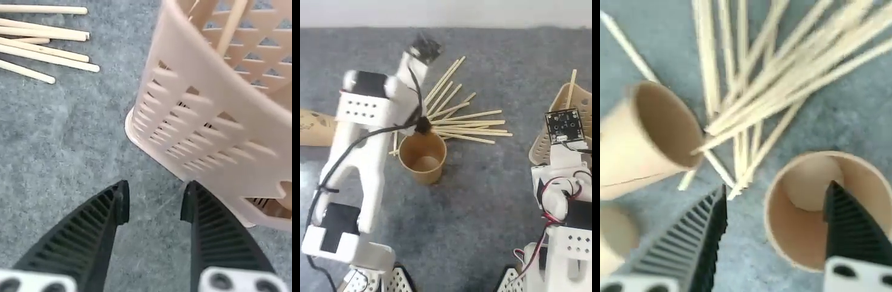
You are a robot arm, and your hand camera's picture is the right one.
**Question:** Is the upright paper cup @ (805, 183) nearer the camera than the tipped cup @ (635, 143) is?
**Answer:** No.

**Question:** What's the depth of the wooden chopsticks @ (805, 73) in this frame? Round it.
**Answer:** Approx. 20 cm.

**Question:** Of the two, point (781, 230) and point (770, 130), which is closest to the camera?
**Answer:** Point (781, 230).

**Question:** camera to point (620, 64) longer than camera to point (769, 51)?
**Answer:** Yes.

